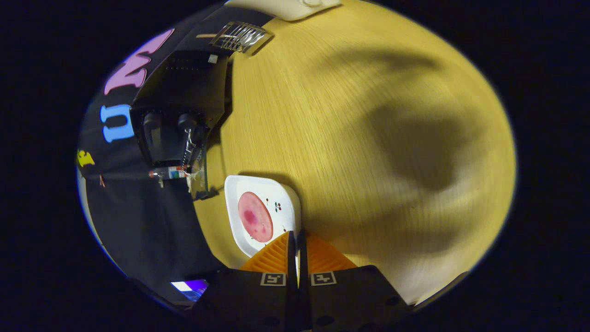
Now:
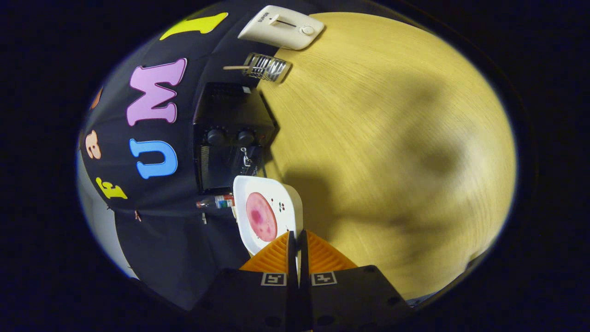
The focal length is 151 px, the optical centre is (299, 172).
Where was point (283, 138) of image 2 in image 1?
[234, 120]
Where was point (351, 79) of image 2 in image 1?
[333, 71]
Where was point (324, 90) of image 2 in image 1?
[292, 76]
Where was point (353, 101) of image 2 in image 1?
[322, 103]
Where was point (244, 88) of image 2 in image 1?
[211, 57]
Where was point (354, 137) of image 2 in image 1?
[305, 153]
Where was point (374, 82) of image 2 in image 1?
[365, 86]
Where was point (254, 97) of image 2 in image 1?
[218, 69]
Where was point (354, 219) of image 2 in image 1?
hidden
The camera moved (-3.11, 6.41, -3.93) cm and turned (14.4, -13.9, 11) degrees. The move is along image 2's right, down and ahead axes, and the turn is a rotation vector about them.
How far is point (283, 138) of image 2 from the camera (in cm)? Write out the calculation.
Match in image 1: (234, 120)
Lens distortion: too large to triangulate
Estimated depth ~ 31.1 cm
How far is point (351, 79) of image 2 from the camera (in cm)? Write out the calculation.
Match in image 1: (333, 71)
Lens distortion: too large to triangulate
Estimated depth ~ 17.0 cm
